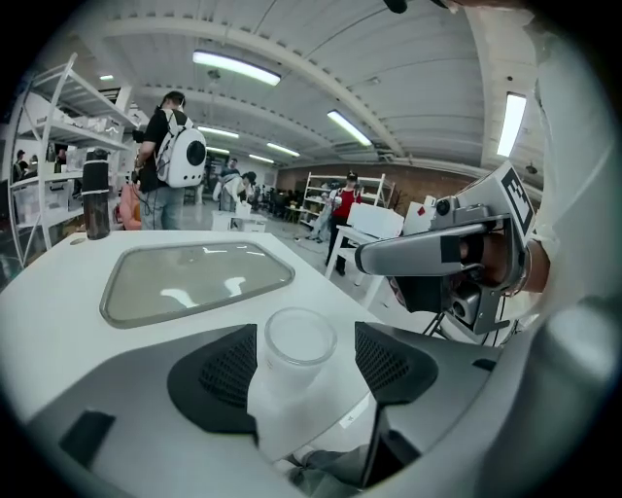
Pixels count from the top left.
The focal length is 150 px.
Operator: Say the depth of the spot at pixel (370, 201).
A: 377 centimetres
B: 183 centimetres
Robot: A: 377 centimetres
Operator: Say the depth of the spot at pixel (187, 205).
A: 1184 centimetres
B: 713 centimetres
C: 429 centimetres
Robot: C: 429 centimetres
Operator: Say the depth of the spot at pixel (252, 165).
A: 3016 centimetres
B: 1700 centimetres
C: 540 centimetres
D: 958 centimetres
Robot: C: 540 centimetres
Operator: Say the depth of the spot at pixel (346, 137).
A: 343 centimetres
B: 87 centimetres
C: 172 centimetres
D: 681 centimetres
Robot: A: 343 centimetres
Operator: Say the depth of the spot at pixel (235, 123).
A: 340 centimetres
B: 672 centimetres
Robot: A: 340 centimetres
Operator: Say the depth of the spot at pixel (263, 164).
A: 234 centimetres
B: 359 centimetres
C: 549 centimetres
Robot: C: 549 centimetres
Operator: depth of the spot at pixel (211, 139)
A: 258 centimetres
B: 465 centimetres
Robot: B: 465 centimetres
